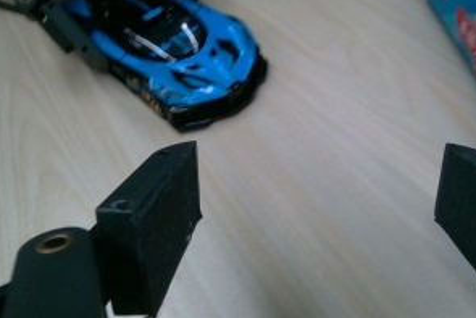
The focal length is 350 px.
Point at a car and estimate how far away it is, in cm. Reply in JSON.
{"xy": [179, 50], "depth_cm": 18.8}
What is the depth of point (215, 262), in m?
0.139
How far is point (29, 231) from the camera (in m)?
0.154
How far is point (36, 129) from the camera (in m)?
0.191
